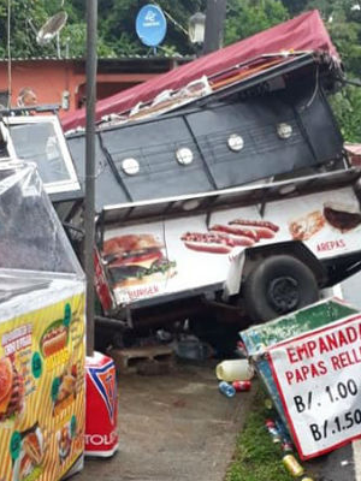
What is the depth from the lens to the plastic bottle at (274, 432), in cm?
527.3
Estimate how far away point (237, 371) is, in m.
6.60
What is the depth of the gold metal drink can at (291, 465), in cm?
468.4
